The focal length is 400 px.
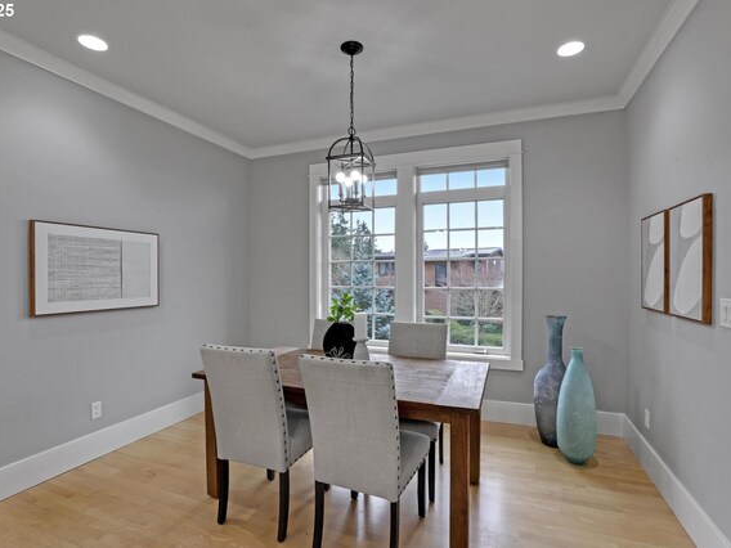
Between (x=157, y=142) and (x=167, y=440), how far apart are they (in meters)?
2.48

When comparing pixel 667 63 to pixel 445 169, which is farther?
pixel 445 169

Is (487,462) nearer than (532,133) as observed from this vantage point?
Yes

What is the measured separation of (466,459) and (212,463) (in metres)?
1.51

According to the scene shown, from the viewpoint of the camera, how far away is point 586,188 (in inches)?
130

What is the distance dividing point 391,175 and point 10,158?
288 centimetres

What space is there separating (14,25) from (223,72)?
1.13 meters

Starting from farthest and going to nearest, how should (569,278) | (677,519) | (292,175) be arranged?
(292,175) → (569,278) → (677,519)

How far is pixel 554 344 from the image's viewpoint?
121 inches

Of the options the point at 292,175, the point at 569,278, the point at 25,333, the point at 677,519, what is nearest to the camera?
the point at 677,519

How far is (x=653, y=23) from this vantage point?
227cm

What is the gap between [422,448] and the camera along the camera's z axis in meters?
2.02

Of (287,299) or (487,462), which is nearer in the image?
(487,462)

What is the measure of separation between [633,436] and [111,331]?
3.95m

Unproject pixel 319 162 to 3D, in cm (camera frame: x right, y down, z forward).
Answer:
(-48, -117, 424)

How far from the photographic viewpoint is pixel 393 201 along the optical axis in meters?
3.98

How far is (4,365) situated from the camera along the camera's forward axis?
2.43m

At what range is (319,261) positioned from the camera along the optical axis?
4295mm

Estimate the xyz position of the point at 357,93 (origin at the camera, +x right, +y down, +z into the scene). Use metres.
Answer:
(-0.06, -1.41, 3.14)

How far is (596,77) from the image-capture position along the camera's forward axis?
2.90 m

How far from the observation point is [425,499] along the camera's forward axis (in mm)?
2282

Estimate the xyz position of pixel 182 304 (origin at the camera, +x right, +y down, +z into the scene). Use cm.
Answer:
(-168, 28, 371)

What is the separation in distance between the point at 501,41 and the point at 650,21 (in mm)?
793
